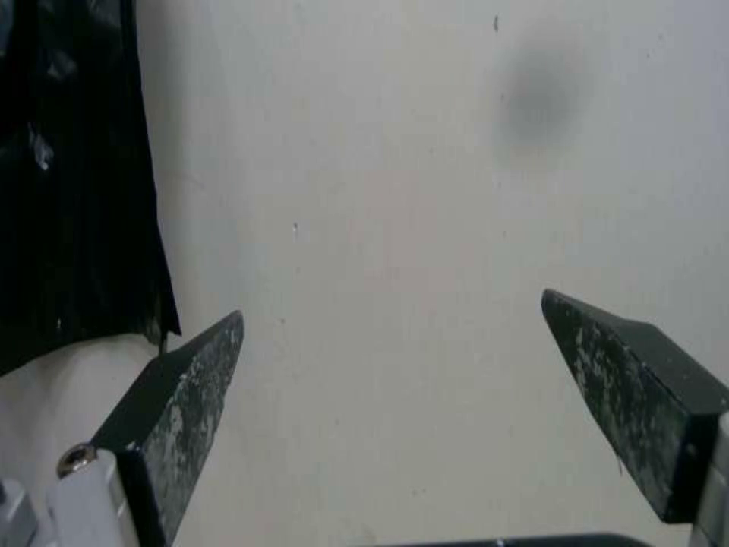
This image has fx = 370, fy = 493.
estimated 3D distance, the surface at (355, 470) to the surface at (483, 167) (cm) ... 32.4
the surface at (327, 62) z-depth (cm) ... 39.5
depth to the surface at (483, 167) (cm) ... 43.6
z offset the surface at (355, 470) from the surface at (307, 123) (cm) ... 6.9
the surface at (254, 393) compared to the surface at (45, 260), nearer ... surface at (45, 260)
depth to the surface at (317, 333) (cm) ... 43.8
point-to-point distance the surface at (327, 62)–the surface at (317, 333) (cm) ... 22.8
